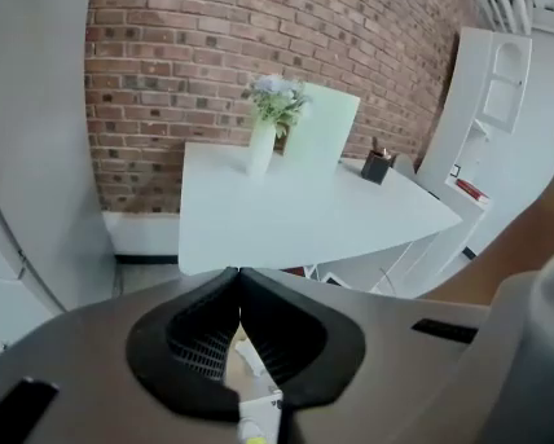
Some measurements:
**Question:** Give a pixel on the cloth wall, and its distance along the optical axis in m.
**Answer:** Not visible.

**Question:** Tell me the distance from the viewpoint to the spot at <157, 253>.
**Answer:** 1.022 m.

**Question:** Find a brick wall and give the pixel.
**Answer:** <242, 3>

